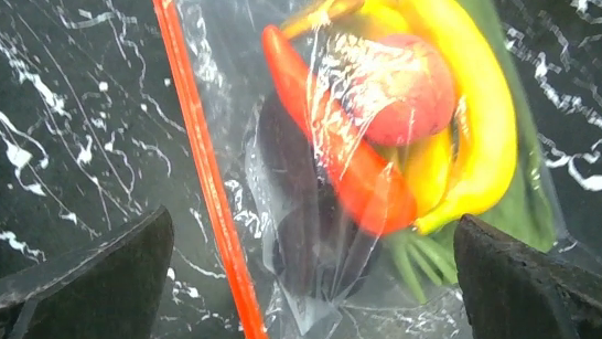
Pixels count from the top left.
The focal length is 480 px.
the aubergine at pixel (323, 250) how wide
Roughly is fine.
approximately 6 centimeters
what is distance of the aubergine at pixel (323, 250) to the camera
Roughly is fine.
approximately 30 centimeters
